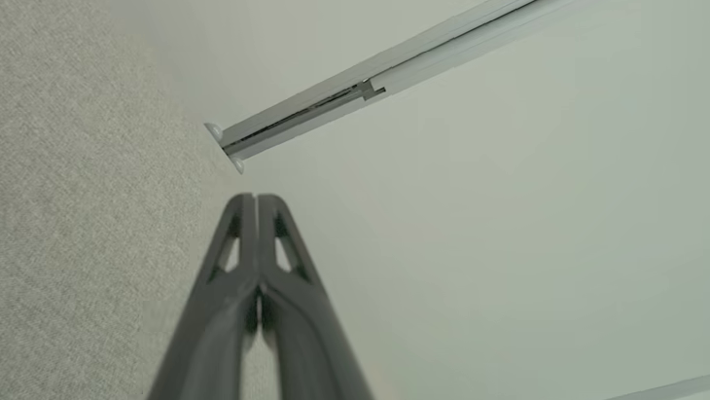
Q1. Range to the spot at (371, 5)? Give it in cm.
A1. About 65.8 centimetres.

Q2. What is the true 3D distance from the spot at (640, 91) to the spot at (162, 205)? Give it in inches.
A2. About 30.3 inches.

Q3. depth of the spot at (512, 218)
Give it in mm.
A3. About 919 millimetres.

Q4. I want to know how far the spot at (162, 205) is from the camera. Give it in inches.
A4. About 11.2 inches.

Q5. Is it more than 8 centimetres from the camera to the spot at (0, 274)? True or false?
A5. True.

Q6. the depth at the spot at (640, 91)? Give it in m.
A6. About 0.792 metres.

